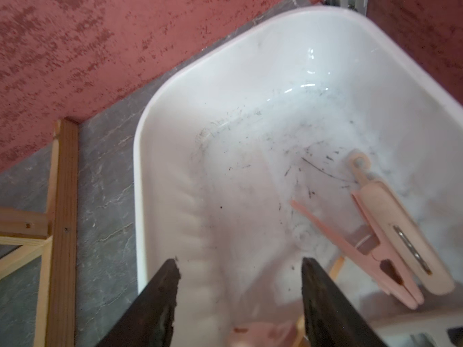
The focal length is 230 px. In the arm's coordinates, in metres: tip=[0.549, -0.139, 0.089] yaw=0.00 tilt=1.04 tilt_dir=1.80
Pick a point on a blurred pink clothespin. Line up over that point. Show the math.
Blurred pink clothespin: at (256, 332)
Going straight down, the gripper lands at: (276, 280)
Gap right in the image: about -0.011 m
Gap up in the image: about -0.025 m
Image right, in the arm's axes = (cos(yaw), sin(yaw)) = (cos(0.00), sin(0.00)) = (1.000, 0.000)
Image up, in the arm's axes = (-sin(yaw), cos(yaw)) = (0.000, 1.000)
Move = gap right * image right + gap up * image up = -0.011 * (1.000, 0.000) + (-0.025) * (0.000, 1.000) = (-0.011, -0.025) m
Target = tip + move = (0.549, -0.139) + (-0.011, -0.025) = (0.538, -0.164) m
Distance to move = sqrt((-0.011)^2 + (-0.025)^2) = 0.027 m
Lined up already (within 0.02 m)? 0.027 >= 0.02, so no
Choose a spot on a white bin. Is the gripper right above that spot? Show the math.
White bin: at (141, 142)
Going straight down, the gripper lands at: (276, 280)
Gap right in the image: about -0.076 m
Gap up in the image: about 0.080 m
Image right, in the arm's axes = (cos(yaw), sin(yaw)) = (cos(0.00), sin(0.00)) = (1.000, 0.000)
Image up, in the arm's axes = (-sin(yaw), cos(yaw)) = (0.000, 1.000)
Move = gap right * image right + gap up * image up = -0.076 * (1.000, 0.000) + 0.080 * (0.000, 1.000) = (-0.076, 0.080) m
Target = tip + move = (0.549, -0.139) + (-0.076, 0.080) = (0.473, -0.059) m
Distance to move = sqrt((-0.076)^2 + 0.080^2) = 0.110 m
Lined up (within 0.02 m)? 0.110 >= 0.02, so no
